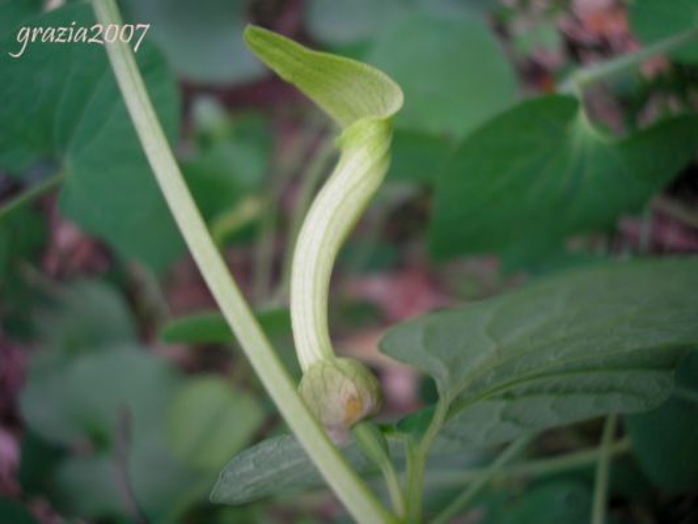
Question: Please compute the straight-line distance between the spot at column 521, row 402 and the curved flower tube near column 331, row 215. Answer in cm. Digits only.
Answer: 2.2

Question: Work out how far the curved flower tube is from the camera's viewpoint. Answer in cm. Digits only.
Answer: 8.1

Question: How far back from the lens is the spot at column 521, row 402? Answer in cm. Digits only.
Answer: 8.6

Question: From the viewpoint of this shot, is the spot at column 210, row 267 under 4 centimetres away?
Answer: Nope

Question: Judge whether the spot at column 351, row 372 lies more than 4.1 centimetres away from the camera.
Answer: Yep

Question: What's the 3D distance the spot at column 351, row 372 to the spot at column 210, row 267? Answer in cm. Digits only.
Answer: 1.3

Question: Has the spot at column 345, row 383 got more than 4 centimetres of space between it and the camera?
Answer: Yep

